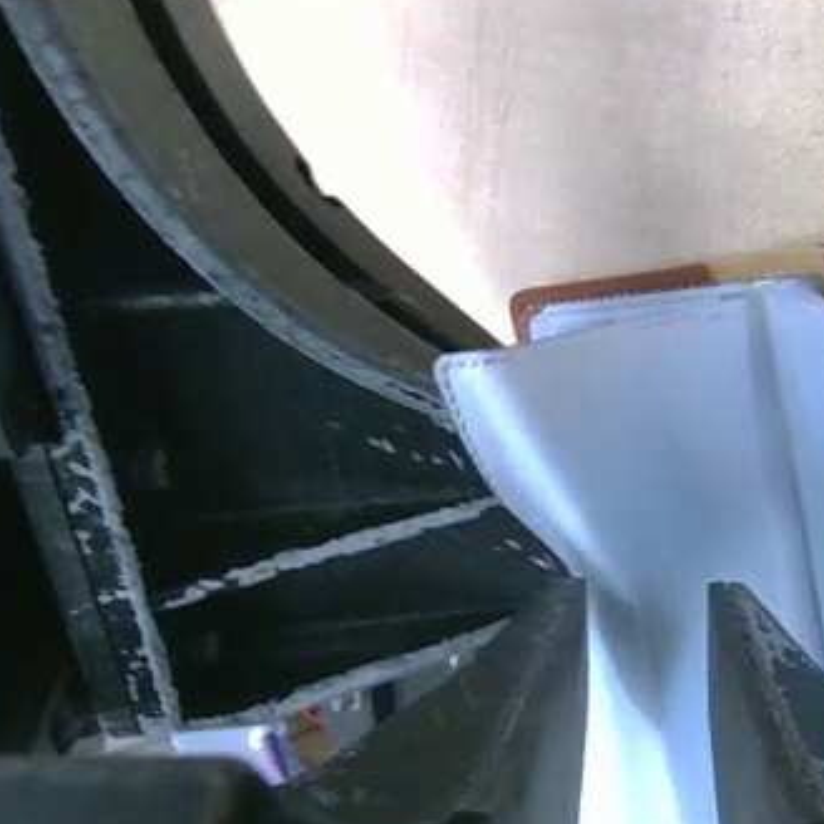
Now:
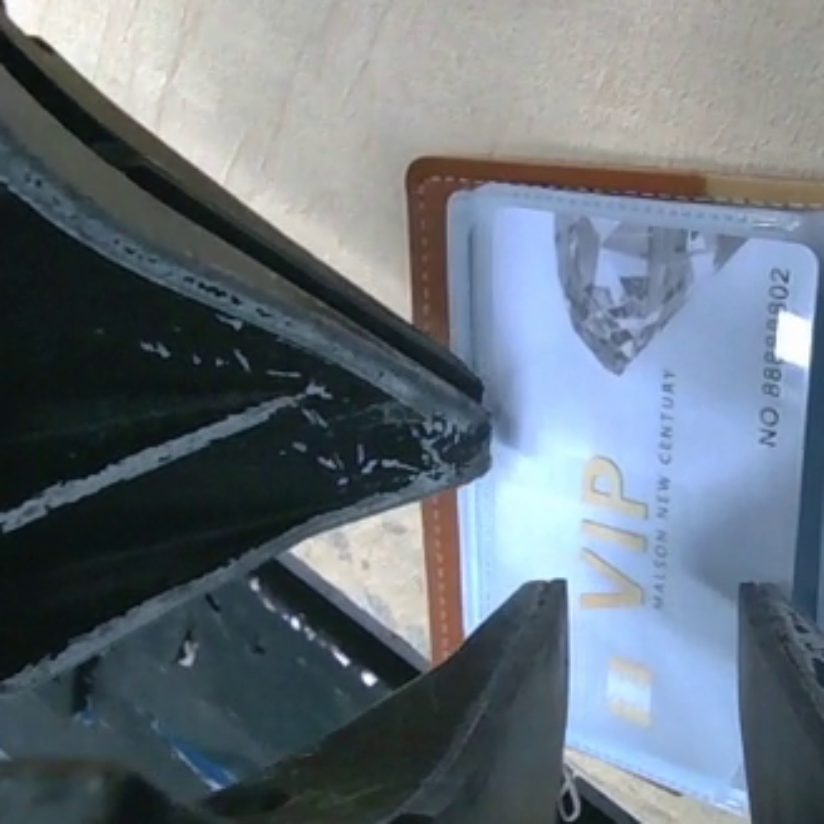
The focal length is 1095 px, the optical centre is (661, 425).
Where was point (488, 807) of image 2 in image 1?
on the gripper
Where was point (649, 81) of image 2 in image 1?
[667, 186]
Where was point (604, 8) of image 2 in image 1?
[627, 132]
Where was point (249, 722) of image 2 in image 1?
hidden
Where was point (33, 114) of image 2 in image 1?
moved
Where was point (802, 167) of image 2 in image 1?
[781, 238]
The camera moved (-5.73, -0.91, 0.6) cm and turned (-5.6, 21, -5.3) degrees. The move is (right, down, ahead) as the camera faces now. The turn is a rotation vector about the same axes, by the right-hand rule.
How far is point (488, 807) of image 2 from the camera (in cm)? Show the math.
In image 1: it moves with the camera, so can't triangulate
Depth by eye ≈ 7.9 cm
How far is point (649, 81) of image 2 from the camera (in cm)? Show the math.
In image 1: (667, 186)
Lens distortion: small
Corrected for the turn = (667, 186) rotated by (5.6, -21, 5.3) degrees = (273, 32)
Parallax in x = 273 - 649 = -376 px
Pixels from centre = 273 - 661 = -388 px
Depth = (focal length · move right - pixels from centre · move ahead) / parallax = (1095 · (-5.73) - (-388) · 0.6) / (-376) = (-6274.35 - (-232.8)) / (-376) = -6041.55 / (-376) = 16.1 cm
